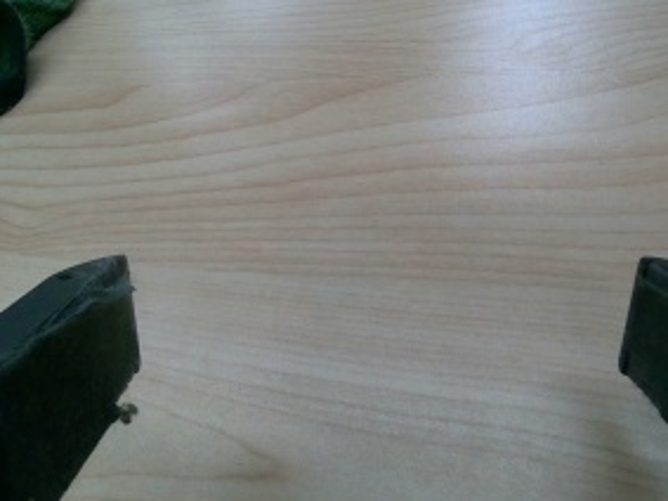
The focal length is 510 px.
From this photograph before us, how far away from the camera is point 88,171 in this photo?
0.602 ft

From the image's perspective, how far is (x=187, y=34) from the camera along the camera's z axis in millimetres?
228

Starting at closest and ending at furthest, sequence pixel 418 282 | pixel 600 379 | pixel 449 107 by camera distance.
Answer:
pixel 600 379
pixel 418 282
pixel 449 107

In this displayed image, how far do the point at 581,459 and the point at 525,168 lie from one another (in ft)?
0.264

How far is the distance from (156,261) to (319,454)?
7.6 cm

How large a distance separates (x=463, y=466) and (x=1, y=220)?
16.7 cm

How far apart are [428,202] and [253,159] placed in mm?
61

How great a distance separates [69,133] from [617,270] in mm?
195

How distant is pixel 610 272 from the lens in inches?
4.92

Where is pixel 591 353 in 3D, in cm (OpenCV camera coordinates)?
(5.8, 2.3, 11.4)

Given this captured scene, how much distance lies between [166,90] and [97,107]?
0.094 ft

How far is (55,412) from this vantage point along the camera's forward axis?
68 millimetres

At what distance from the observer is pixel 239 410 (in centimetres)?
12.1

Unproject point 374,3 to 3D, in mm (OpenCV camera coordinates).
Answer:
(17, -105, 216)

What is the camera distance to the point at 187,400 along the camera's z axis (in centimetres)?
12.5

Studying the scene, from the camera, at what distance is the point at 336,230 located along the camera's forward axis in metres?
0.148

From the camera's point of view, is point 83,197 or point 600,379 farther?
point 83,197

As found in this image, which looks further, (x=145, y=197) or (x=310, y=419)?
(x=145, y=197)

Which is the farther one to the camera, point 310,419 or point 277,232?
point 277,232

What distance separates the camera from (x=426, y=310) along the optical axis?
0.419 feet

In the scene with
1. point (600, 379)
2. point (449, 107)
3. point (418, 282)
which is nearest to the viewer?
point (600, 379)

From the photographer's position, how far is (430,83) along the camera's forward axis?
0.178 metres

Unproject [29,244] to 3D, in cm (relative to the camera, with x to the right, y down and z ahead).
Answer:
(-9.9, -0.2, 16.7)
